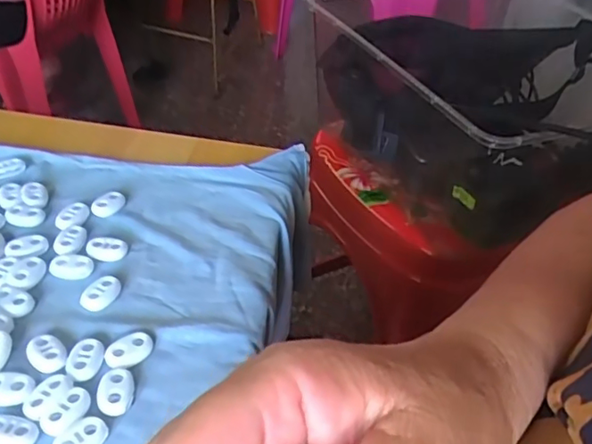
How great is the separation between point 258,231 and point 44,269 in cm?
12.2

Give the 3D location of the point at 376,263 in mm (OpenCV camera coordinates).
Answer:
(80, 41, 566)

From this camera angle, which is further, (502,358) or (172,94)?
(172,94)

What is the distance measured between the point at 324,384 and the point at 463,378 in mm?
47

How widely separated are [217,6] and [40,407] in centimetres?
184.3

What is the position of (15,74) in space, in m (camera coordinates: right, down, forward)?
(-0.532, -0.280, 1.079)

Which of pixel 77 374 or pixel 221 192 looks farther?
pixel 221 192

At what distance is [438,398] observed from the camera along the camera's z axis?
0.495 feet

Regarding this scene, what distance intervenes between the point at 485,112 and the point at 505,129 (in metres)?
0.043

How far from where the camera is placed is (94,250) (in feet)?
1.054

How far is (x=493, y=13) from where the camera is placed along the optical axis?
0.731 m

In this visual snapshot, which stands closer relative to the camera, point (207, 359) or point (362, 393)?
point (362, 393)

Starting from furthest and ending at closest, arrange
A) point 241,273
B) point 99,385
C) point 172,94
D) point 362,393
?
point 172,94
point 241,273
point 99,385
point 362,393

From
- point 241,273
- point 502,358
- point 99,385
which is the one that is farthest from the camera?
point 241,273

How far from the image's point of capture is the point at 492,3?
2.320ft

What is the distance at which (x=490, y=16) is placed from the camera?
0.741m

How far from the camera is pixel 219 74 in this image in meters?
1.750

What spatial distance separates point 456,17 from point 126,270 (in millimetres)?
594

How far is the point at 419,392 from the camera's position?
0.491ft

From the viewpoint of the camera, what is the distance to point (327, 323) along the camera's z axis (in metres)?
1.016

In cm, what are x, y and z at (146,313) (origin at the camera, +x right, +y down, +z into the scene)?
(-7.7, 4.7, 29.4)

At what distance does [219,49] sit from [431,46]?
4.209 feet

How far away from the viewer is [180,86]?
1.677 meters
